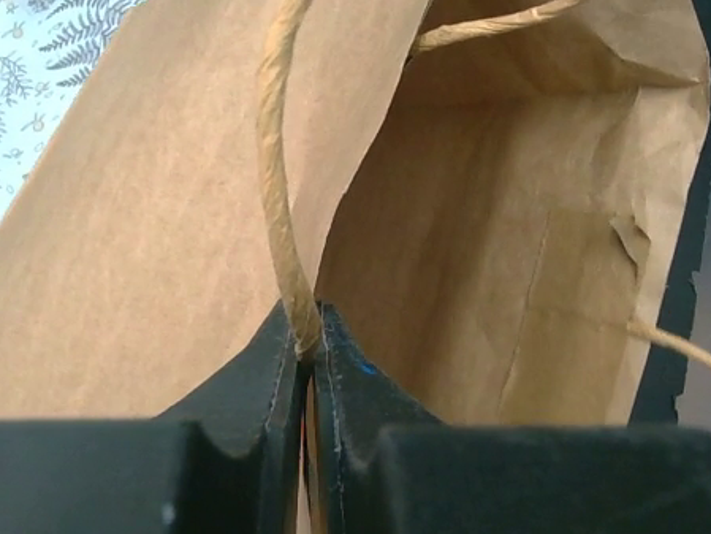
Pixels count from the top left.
The 3D distance between the surface at <67, 30> and the surface at <631, 373> comes to 18.5 inches.
The 3D distance between the surface at <566, 116> and the surface at <556, 341> comes to 3.8 inches.
The 3D distance between the surface at <45, 127> and the surface at <539, 384> comes to 15.8 inches.
Looking through the camera, the surface at <631, 373> is about 8.5 inches away.
The distance from the camera to the surface at <67, 30> comes out to 18.6 inches.
The z-distance from the camera to the surface at <45, 127> is 17.9 inches.
Subtracting the depth of the surface at <566, 116> from that of the surface at <103, 24> gives 8.1 inches.
